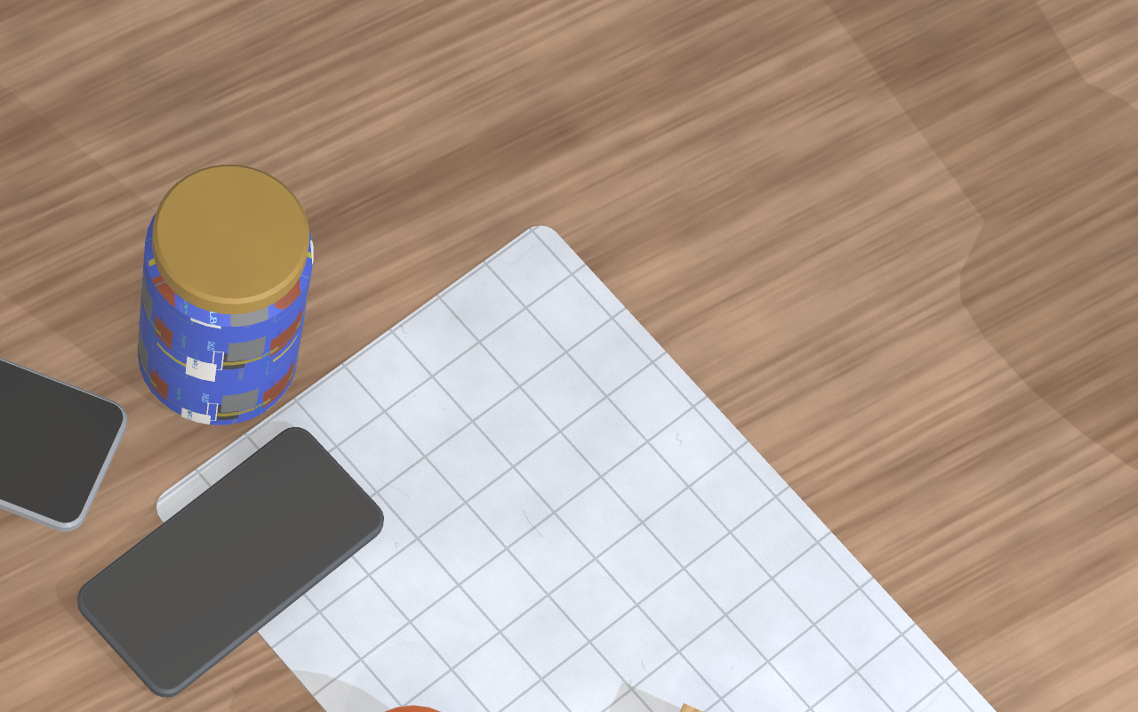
> Does the jar at column 224, row 295 sit beyond the 10 ft mark from the camera? Reply YES or NO.
NO
> Say the depth of the surface at column 1114, row 294. (Unit: feet)
6.9 ft
> Depth reading at the phone at column 229, row 562? (Unit: feet)
6.4 ft
